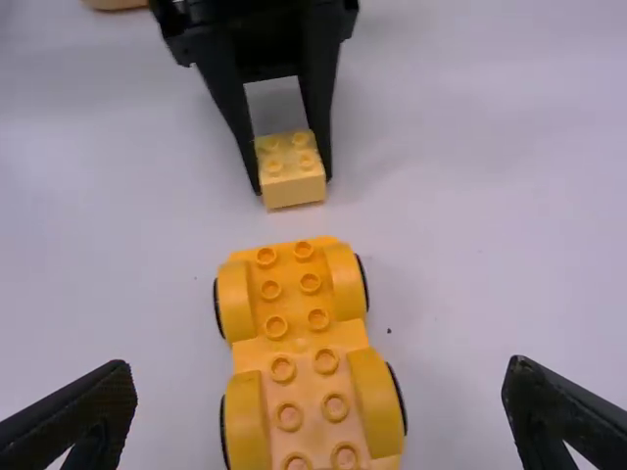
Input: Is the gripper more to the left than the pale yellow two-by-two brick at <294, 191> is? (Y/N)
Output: N
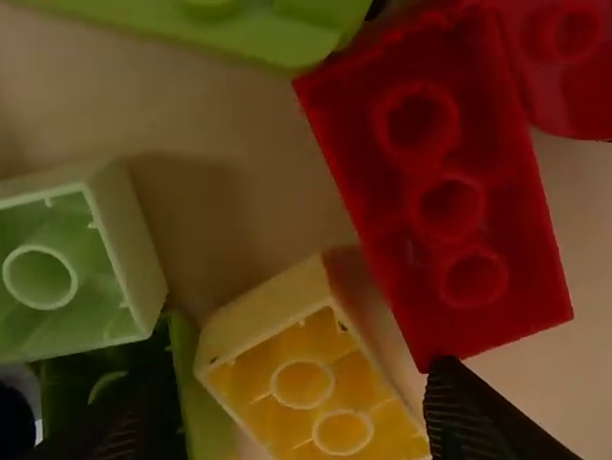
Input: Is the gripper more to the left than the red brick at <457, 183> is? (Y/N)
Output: Y
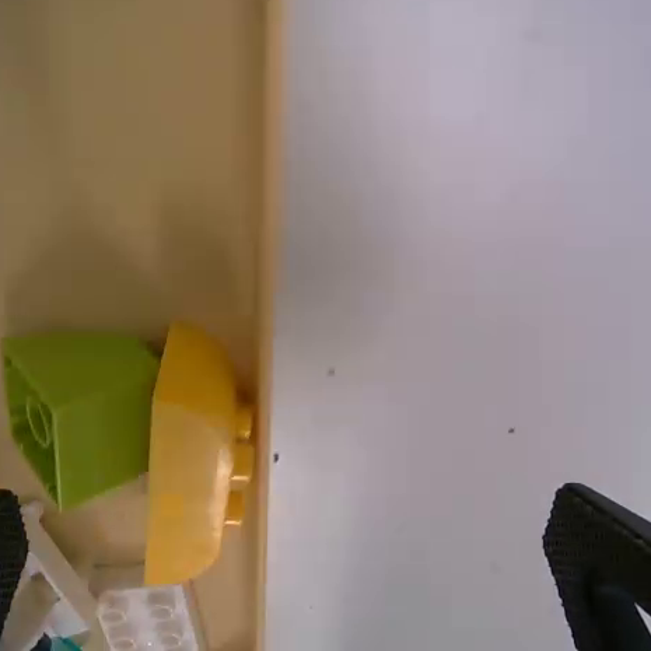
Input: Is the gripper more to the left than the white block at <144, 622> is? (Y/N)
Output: N
